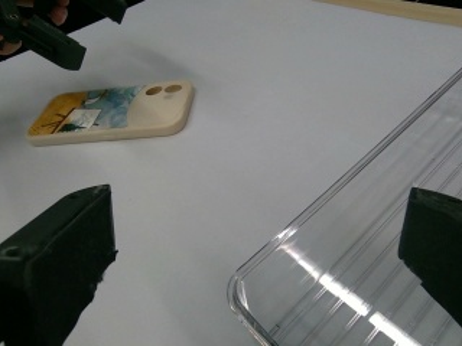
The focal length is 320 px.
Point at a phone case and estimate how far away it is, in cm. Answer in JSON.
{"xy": [140, 111], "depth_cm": 30.8}
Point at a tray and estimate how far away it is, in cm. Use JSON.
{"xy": [325, 290], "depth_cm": 17.2}
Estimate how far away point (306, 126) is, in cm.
26.7
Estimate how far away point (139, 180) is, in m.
0.257
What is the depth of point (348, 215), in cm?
20.1
